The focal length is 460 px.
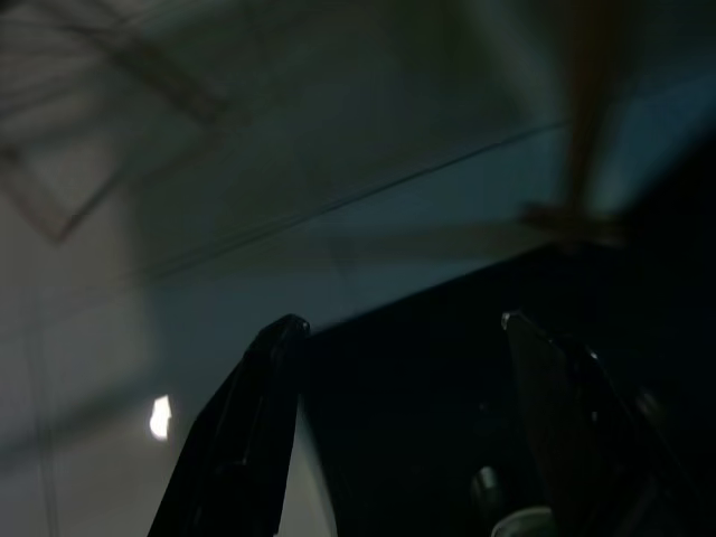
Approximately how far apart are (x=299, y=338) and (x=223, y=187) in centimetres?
77.8

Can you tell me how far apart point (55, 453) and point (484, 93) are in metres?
0.95

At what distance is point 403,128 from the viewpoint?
829 millimetres

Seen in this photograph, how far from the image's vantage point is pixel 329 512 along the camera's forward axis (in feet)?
2.08

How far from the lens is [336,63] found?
0.87m

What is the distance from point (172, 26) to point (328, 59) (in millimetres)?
338

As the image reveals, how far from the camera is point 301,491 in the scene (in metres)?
0.64

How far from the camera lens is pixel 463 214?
30.77 inches

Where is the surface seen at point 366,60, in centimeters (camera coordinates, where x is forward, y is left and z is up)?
(86.8, -0.3, 38.5)

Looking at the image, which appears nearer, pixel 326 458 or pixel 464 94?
pixel 326 458

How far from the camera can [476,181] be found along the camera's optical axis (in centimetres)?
79.5

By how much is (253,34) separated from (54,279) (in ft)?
1.97

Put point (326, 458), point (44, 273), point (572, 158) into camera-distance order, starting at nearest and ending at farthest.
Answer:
point (572, 158), point (326, 458), point (44, 273)

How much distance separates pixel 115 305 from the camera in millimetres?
787

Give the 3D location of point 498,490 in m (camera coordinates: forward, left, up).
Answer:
(0.618, -0.183, -0.315)

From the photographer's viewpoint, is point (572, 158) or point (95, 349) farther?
point (95, 349)

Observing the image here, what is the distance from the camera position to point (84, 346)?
2.532 feet

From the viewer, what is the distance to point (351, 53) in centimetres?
87.5

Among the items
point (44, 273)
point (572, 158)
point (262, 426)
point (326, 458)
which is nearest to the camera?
point (262, 426)

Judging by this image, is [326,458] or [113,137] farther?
[113,137]

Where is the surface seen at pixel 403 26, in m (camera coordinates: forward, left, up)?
(0.882, -0.074, 0.459)

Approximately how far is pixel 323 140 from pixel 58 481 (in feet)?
2.33

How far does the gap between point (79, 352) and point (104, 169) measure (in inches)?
13.37
